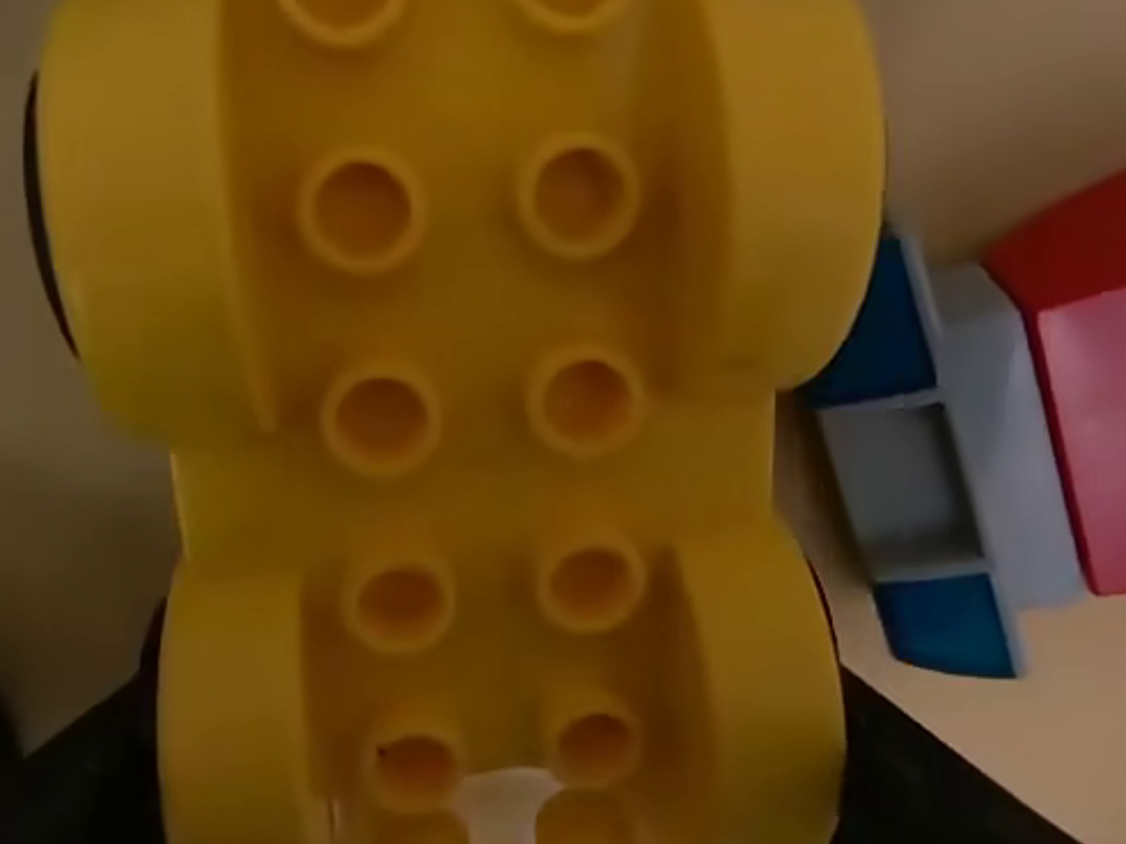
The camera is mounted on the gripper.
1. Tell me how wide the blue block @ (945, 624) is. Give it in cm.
1.2 cm.
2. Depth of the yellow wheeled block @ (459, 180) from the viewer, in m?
0.065 m.
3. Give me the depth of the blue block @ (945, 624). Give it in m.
0.095 m.
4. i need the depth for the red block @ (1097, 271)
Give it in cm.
8.0 cm.
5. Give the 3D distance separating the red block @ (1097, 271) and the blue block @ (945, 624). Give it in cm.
3.9 cm.
